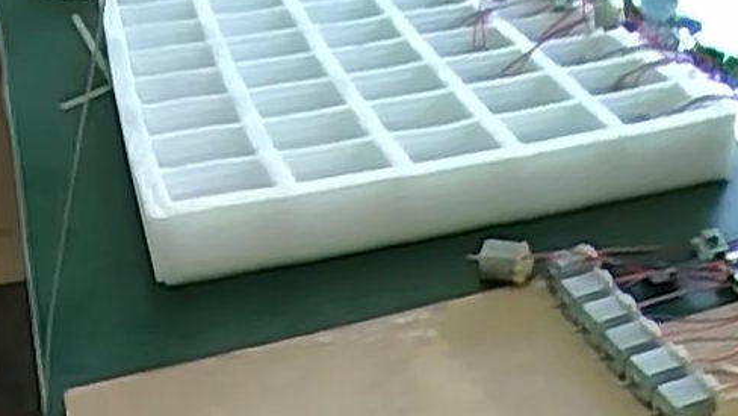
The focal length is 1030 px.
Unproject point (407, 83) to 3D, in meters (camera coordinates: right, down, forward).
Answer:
(0.022, -0.070, 0.587)

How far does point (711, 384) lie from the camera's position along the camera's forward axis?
15.81 inches

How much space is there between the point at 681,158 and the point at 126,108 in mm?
304

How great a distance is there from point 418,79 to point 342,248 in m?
0.129

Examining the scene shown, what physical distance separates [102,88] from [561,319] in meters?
0.381

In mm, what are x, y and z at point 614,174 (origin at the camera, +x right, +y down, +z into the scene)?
(127, -17, 533)

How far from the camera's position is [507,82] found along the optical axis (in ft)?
1.928

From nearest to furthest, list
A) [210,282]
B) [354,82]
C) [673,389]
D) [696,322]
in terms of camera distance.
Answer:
[673,389] → [696,322] → [210,282] → [354,82]

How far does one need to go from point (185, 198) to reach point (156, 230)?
2.2 cm

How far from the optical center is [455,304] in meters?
0.478

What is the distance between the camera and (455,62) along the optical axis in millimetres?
619

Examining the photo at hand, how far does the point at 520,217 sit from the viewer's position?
53.3cm

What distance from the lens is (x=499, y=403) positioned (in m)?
0.418

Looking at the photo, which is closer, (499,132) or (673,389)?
(673,389)

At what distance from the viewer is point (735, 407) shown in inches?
15.96

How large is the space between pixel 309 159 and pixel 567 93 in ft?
0.493

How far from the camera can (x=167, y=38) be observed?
0.666 m

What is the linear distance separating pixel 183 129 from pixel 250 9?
0.165 metres

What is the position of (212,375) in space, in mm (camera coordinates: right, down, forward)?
(-67, 72, 443)

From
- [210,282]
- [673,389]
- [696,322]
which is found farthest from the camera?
[210,282]

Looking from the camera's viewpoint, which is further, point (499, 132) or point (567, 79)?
point (567, 79)

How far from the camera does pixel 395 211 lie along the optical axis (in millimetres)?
506
